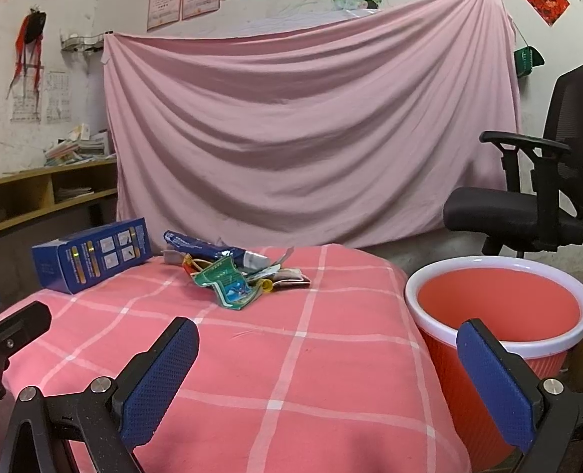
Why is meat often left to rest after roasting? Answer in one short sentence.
Resting lets the meat keep more of its juices when it's cut.
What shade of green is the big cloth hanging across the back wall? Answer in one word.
Pink
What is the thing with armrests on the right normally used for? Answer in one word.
Sitting
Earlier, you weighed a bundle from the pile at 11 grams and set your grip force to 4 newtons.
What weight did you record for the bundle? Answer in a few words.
11 grams
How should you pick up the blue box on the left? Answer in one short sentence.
Grip it gently by opposite sides so that it isn't crushed.
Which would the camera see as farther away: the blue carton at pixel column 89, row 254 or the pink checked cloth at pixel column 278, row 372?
The blue carton
